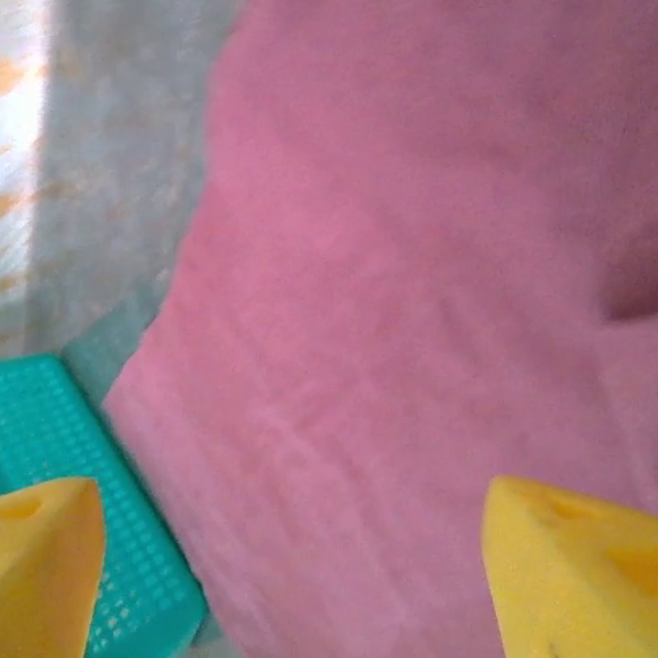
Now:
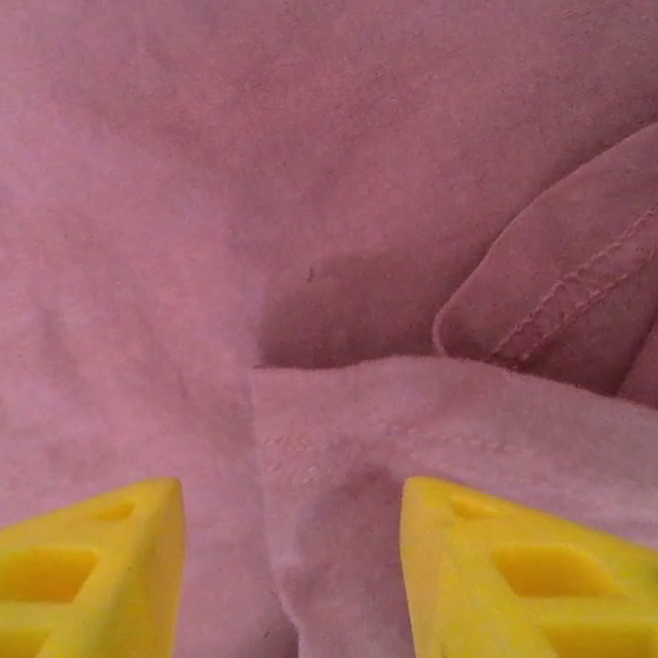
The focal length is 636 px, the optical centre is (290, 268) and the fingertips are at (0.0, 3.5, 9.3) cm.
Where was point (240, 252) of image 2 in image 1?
[566, 232]
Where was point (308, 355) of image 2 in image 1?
[648, 310]
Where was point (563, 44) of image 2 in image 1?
out of view
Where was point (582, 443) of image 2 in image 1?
out of view
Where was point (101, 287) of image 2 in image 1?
[472, 277]
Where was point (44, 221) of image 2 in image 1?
[425, 234]
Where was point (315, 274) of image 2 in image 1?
[635, 239]
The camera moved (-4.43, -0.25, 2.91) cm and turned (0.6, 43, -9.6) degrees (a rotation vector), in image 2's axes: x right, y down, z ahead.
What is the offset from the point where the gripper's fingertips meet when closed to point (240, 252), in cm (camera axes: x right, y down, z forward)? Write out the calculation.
Same point in image 1: (566, 232)
Lens distortion: small
Without the rotation = (566, 232) rotated by (-0.6, -43, 9.6) degrees = (68, 244)
Parallax in x = 68 - 240 = -172 px
Pixels from centre = 68 - 290 = -222 px
Depth = (focal length * move right - pixels from centre * move ahead) / parallax = (636 * (-4.43) - (-222) * 2.91) / (-172) = (-2817.48 - (-646.02)) / (-172) = -2171.46 / (-172) = 12.6 cm
Right of the camera = (x - centre x) * depth / focal length = (240 - 290) * 12.6 / 636 = -1.0 cm
Down from the camera = (y - centre y) * depth / focal length = (252 - 268) * 12.6 / 636 = -0.3 cm
From the fingertips = (right, down, depth) - fingertips = (-1.0, -0.3, 12.6) - (0.0, 3.5, 9.3) = (-1.0, -3.8, 3.3) cm
Would the fingertips close on that exact spot? no
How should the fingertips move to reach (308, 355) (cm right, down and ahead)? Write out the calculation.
Same point in image 1: (648, 310)
Lens distortion: small
Without the rotation = (648, 310) rotated by (-0.6, -43, 9.6) degrees = (127, 327)
Parallax in x = 127 - 308 = -181 px
Pixels from centre = 127 - 290 = -163 px
Depth = (focal length * move right - pixels from centre * move ahead) / parallax = (636 * (-4.43) - (-163) * 2.91) / (-181) = (-2817.48 - (-474.33)) / (-181) = -2343.15 / (-181) = 12.9 cm
Right of the camera = (x - centre x) * depth / focal length = (308 - 290) * 12.9 / 636 = 0.4 cm
Down from the camera = (y - centre y) * depth / focal length = (355 - 268) * 12.9 / 636 = 1.8 cm
From the fingertips = (right, down, depth) - fingertips = (0.4, 1.8, 12.9) - (0.0, 3.5, 9.3) = (0.4, -1.7, 3.6) cm
Would the fingertips close on that exact spot? no
